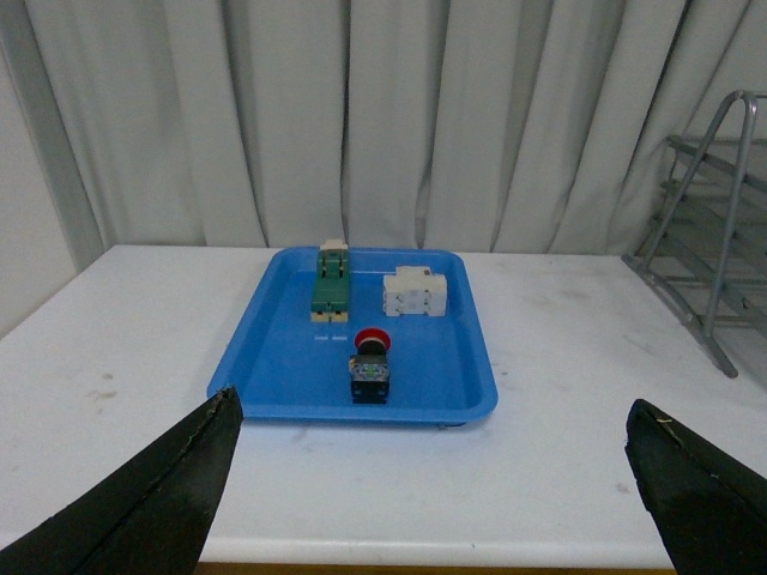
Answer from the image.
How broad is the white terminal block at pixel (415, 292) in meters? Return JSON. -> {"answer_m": 0.076}
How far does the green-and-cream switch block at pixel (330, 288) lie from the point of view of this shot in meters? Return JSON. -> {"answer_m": 0.596}
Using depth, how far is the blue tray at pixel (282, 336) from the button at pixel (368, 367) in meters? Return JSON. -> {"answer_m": 0.141}
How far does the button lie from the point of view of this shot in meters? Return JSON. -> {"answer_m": 0.458}
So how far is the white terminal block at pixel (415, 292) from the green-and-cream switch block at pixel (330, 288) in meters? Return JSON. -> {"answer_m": 0.106}
